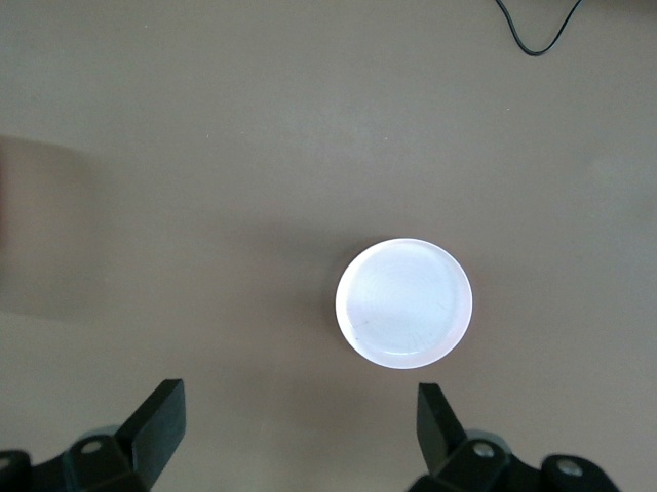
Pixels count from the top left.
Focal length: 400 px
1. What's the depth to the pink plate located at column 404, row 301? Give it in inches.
Approx. 22 in.
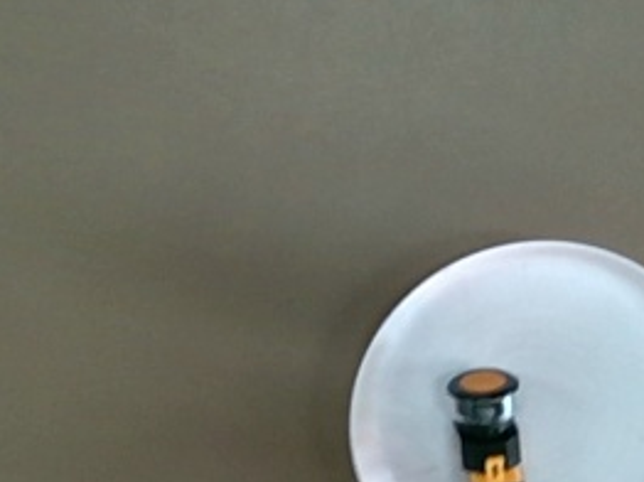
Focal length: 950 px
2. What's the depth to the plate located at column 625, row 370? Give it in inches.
Approx. 18 in.
